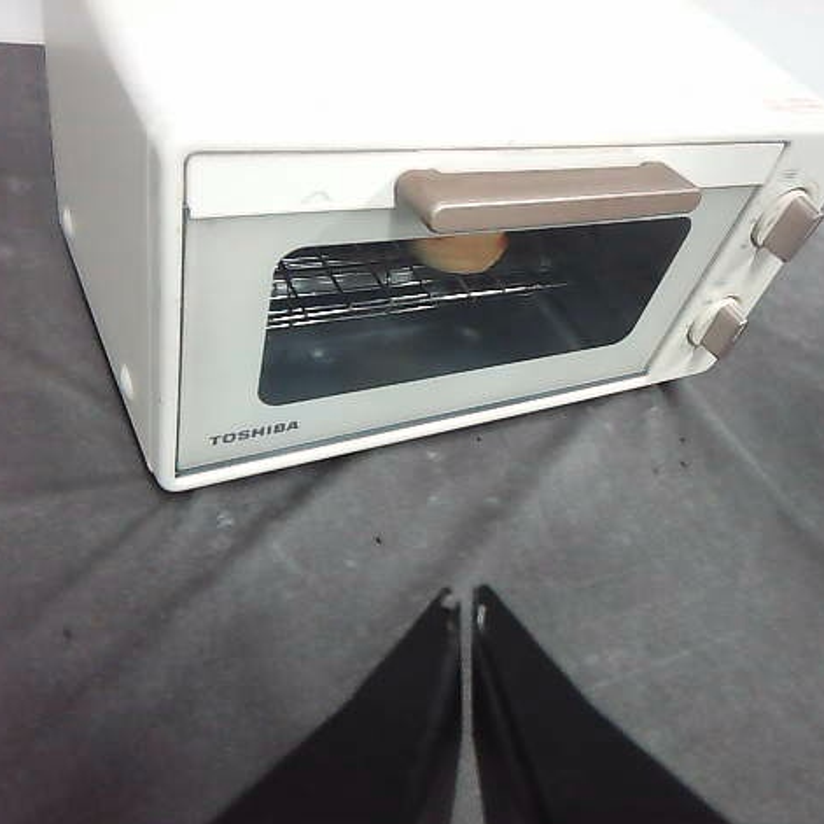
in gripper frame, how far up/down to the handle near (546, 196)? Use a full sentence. The gripper's vertical error to the handle near (546, 196), expressed in its own frame, is 46 millimetres up.
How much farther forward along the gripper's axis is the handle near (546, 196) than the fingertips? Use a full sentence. The gripper's remaining advance to be level with the handle near (546, 196) is 191 millimetres.
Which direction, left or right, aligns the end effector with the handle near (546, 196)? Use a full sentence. Measured against the claw, the handle near (546, 196) lies right.
